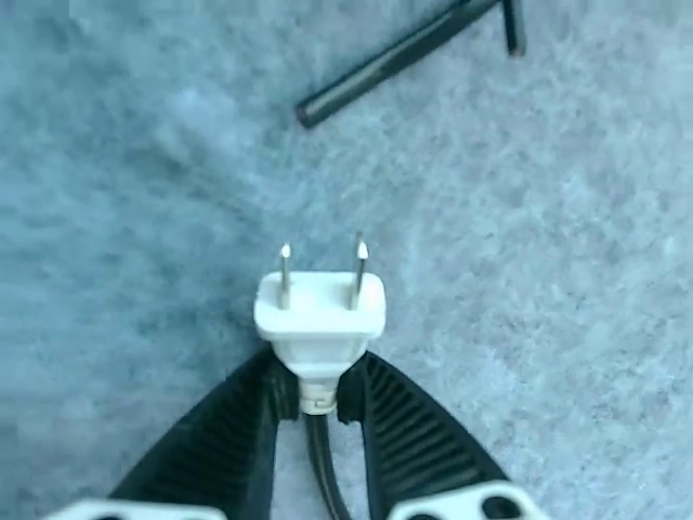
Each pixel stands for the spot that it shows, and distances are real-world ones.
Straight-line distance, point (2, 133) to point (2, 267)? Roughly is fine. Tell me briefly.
The straight-line distance between point (2, 133) and point (2, 267) is 0.04 m.

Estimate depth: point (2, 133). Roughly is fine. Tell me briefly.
In camera coordinates, point (2, 133) has a depth of 0.12 m.

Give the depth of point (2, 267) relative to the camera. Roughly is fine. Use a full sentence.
The estimated depth of point (2, 267) from the camera is 0.13 m.

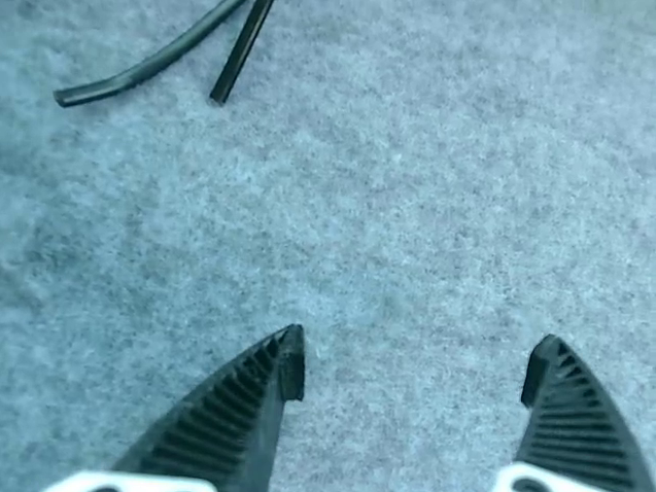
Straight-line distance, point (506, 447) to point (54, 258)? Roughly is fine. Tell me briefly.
The straight-line distance between point (506, 447) and point (54, 258) is 0.15 m.

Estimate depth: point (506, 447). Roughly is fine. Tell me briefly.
In camera coordinates, point (506, 447) has a depth of 0.15 m.

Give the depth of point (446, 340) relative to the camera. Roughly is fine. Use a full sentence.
The estimated depth of point (446, 340) from the camera is 0.16 m.

